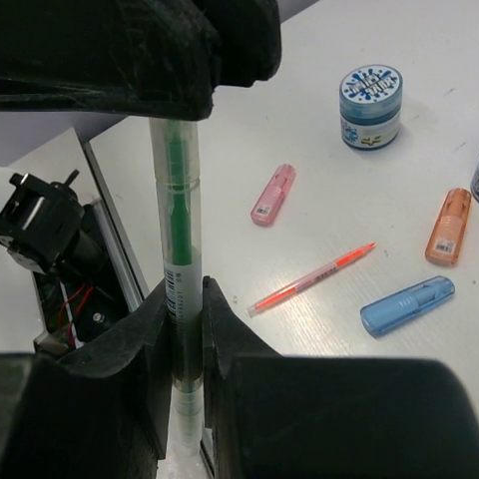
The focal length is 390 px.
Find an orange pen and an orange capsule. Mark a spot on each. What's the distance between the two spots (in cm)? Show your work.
Orange pen: at (327, 269), depth: about 39.3 cm
Orange capsule: at (445, 243), depth: about 36.0 cm
Offset in the image plane: about 10.3 cm
Depth offset = 39.3 - 36.0 = 3.3 cm
Distance = sqrt(offset in the image plane^2 + depth offset^2) = sqrt(10.3^2 + 3.3^2) = 10.8 cm
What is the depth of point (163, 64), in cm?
6.0
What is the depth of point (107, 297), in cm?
46.4
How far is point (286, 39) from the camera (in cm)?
61.4
